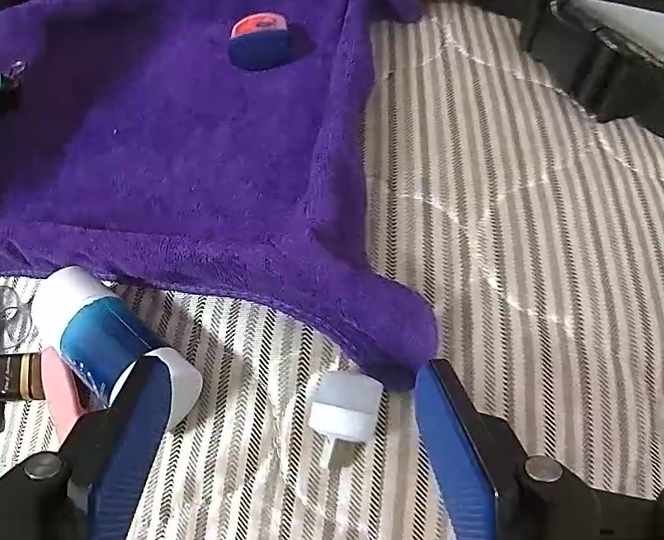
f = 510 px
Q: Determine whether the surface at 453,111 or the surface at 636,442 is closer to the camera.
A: surface at 636,442
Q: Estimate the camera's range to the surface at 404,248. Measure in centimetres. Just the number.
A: 21.9
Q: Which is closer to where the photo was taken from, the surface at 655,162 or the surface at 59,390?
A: surface at 59,390
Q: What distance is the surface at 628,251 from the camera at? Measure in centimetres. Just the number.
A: 20.5
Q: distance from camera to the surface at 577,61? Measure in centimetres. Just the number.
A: 23.0
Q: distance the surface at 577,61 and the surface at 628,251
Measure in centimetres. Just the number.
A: 10.4
